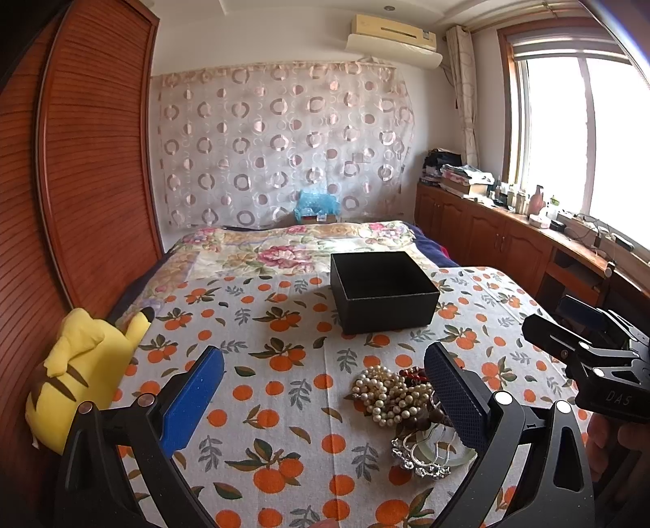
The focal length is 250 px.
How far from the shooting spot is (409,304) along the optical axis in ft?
0.985

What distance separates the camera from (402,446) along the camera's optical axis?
180 millimetres

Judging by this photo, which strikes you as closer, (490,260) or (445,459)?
(445,459)

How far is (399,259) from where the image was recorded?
40.3cm

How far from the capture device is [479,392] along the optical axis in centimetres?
6.9

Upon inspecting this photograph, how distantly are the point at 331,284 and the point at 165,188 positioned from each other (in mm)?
2125

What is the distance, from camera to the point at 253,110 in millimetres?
1648

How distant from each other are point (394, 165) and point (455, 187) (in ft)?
1.991

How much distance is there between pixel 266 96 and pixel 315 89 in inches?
16.10

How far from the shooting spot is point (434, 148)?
2015mm

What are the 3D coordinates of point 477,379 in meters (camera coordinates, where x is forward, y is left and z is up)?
(0.075, -0.057, -0.039)

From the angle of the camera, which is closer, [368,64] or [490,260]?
[490,260]

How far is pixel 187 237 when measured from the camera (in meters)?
1.301

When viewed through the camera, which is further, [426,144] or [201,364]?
[426,144]

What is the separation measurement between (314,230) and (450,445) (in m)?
1.386

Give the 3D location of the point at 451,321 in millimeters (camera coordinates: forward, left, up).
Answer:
(335, -189, -67)

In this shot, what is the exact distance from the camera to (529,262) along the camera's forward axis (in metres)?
1.071

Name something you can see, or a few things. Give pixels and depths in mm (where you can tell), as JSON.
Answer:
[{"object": "pearl string", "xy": [388, 391]}, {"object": "yellow plush toy", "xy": [81, 369]}, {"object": "floral quilt", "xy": [293, 251], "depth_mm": 1254}]
